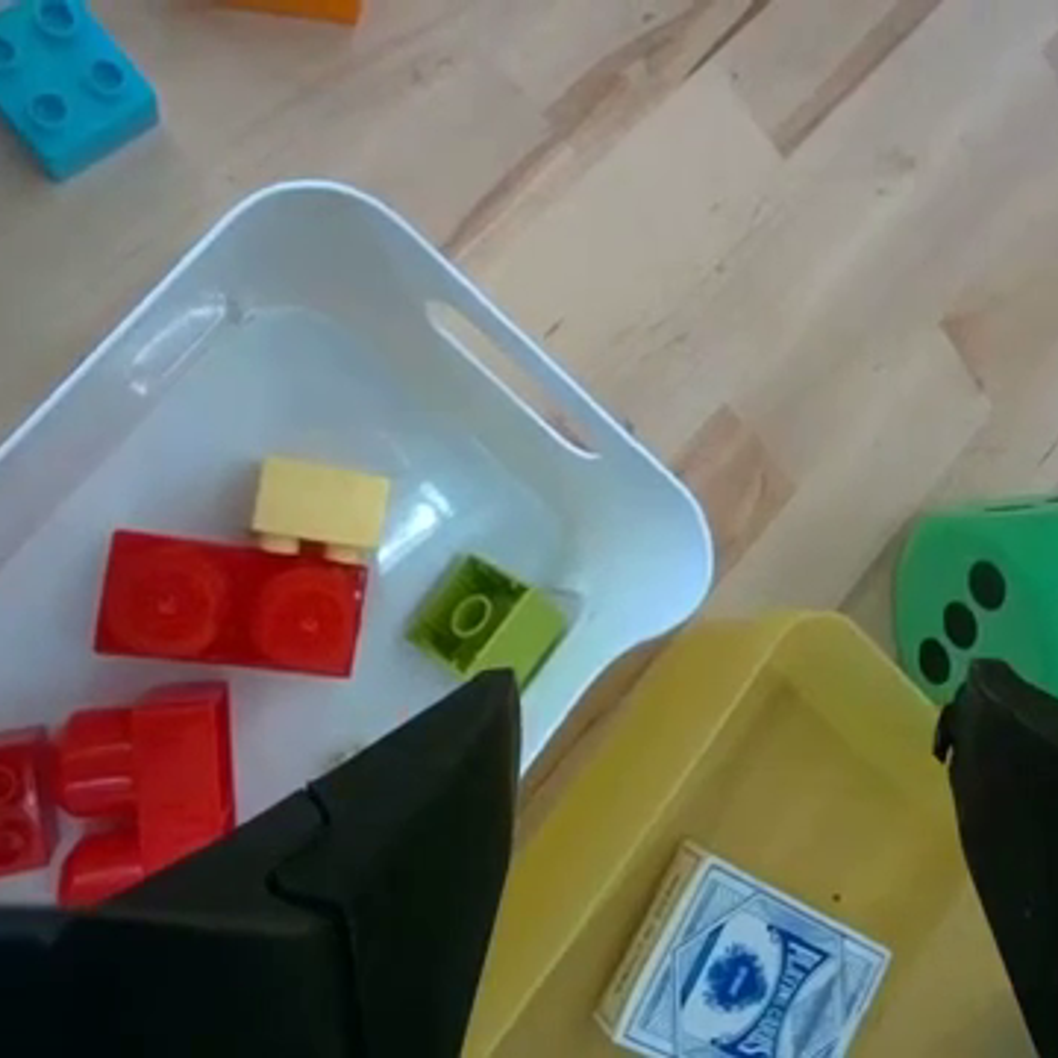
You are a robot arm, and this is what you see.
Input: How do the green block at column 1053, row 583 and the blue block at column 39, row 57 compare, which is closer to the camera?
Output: The blue block.
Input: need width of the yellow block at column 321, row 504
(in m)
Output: 0.020 meters.
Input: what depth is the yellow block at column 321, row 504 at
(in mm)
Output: 243 millimeters.
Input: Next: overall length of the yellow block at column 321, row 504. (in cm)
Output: 3.1 centimeters.
